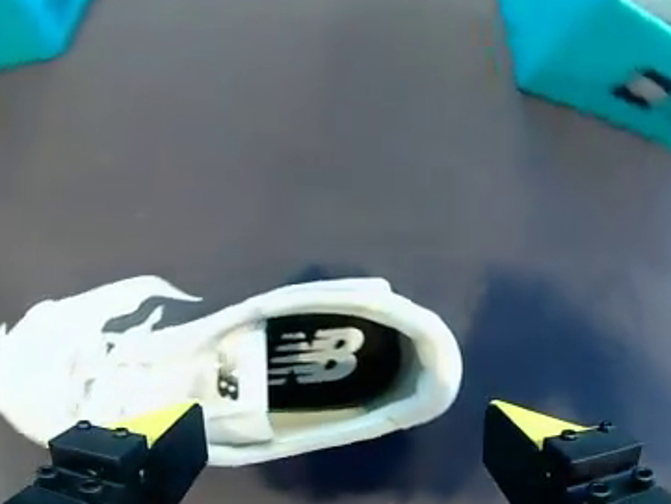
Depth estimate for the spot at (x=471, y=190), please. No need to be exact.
28 cm.

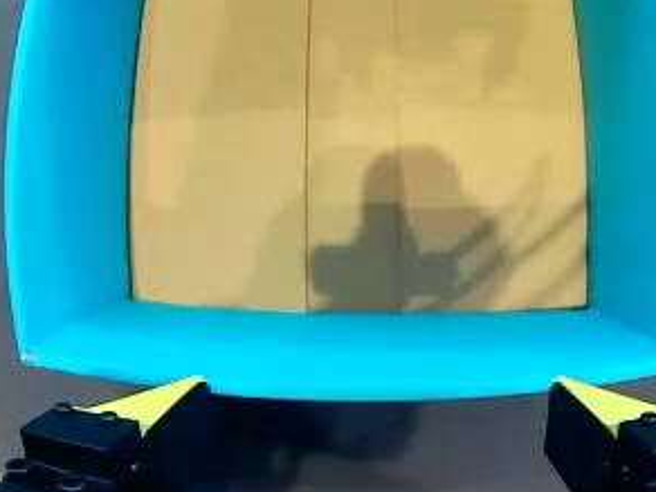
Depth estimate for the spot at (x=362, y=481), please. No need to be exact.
36 cm.

